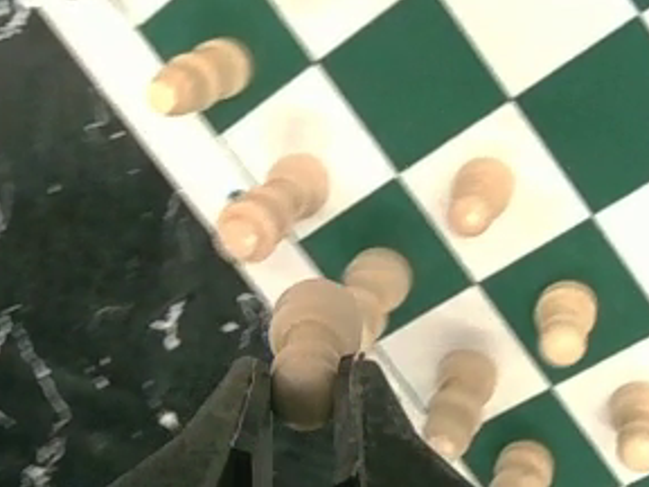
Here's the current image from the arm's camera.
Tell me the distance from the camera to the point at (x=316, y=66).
261 mm
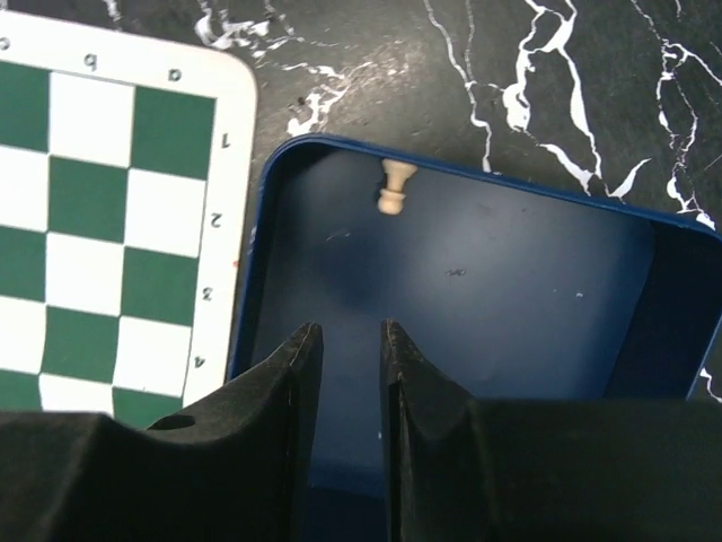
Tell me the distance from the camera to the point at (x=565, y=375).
249 mm
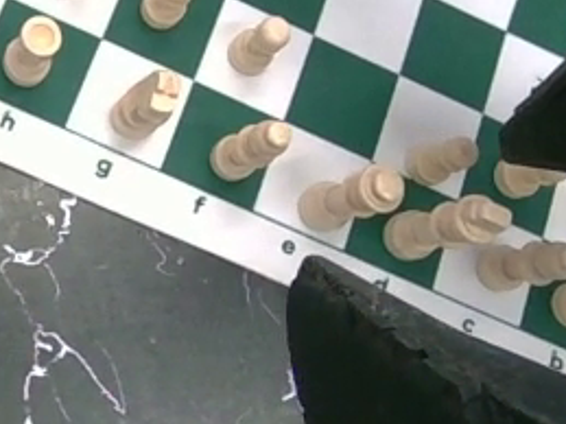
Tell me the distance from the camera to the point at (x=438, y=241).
349 mm
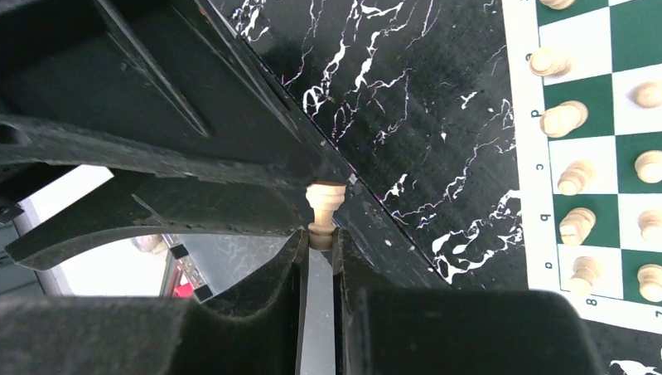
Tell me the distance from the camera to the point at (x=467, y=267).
309 mm
